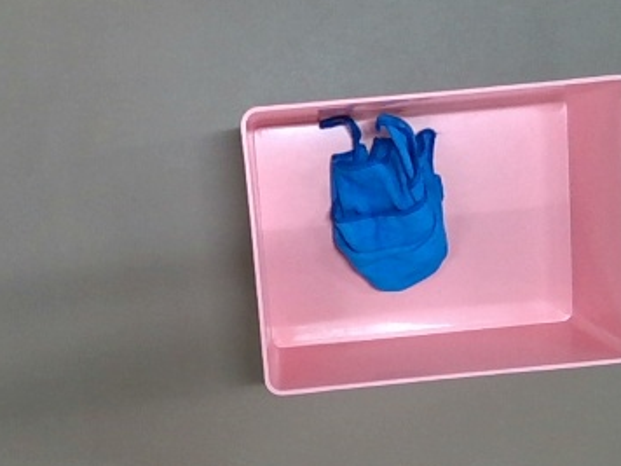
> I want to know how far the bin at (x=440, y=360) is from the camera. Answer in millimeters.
614 mm
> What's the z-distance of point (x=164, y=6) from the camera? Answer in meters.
0.613 m
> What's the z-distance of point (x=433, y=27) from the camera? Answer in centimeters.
63.9 cm
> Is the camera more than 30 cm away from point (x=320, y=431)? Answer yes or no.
yes
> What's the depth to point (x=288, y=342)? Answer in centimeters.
66.7 cm
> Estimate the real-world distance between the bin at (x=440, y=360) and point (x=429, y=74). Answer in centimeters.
26.4 cm
